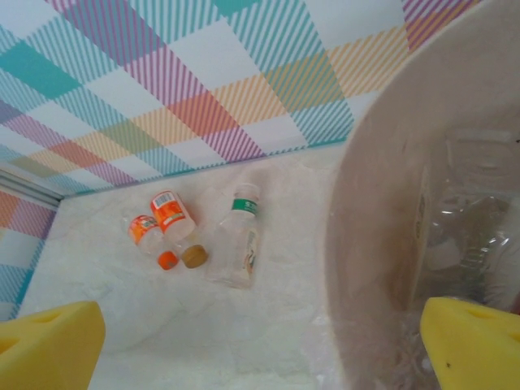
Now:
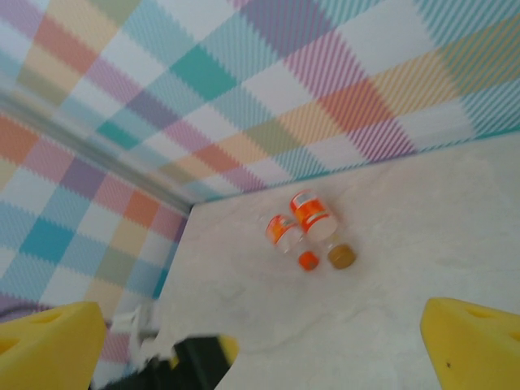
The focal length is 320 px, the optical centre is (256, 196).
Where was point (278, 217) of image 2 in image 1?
[139, 218]
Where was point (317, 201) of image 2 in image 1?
[174, 203]
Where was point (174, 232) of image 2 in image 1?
[41, 228]
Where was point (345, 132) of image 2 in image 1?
[200, 136]
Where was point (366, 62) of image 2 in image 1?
[203, 77]
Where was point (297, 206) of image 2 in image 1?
[156, 208]
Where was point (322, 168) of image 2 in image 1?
[187, 166]
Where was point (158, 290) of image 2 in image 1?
[22, 294]
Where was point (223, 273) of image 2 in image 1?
[91, 273]
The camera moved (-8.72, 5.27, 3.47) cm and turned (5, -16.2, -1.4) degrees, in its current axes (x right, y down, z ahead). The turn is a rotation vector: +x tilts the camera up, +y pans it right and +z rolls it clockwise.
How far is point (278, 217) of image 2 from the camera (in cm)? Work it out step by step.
Same point in image 1: (139, 218)
Lens distortion: small
With the camera's turn undone = (139, 218) rotated by (-5, 16.2, 1.4) degrees = (233, 243)
Shift in x = 233 - 278 = -45 px
Pixels from centre = 233 - 256 = -23 px
Depth = (focal length * move right - pixels from centre * move ahead) / shift = (320 * (-8.72) - (-23) * 3.47) / (-45) = (-2790.4 - (-79.81)) / (-45) = -2710.59 / (-45) = 60.2 cm
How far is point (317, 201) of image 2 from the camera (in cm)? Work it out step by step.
Same point in image 1: (174, 203)
Lens distortion: small
With the camera's turn undone = (174, 203) rotated by (-5, 16.2, 1.4) degrees = (266, 230)
Shift in x = 266 - 317 = -51 px
Pixels from centre = 266 - 256 = 10 px
Depth = (focal length * move right - pixels from centre * move ahead) / shift = (320 * (-8.72) - 10 * 3.47) / (-51) = (-2790.4 - 34.7) / (-51) = -2825.1 / (-51) = 55.4 cm
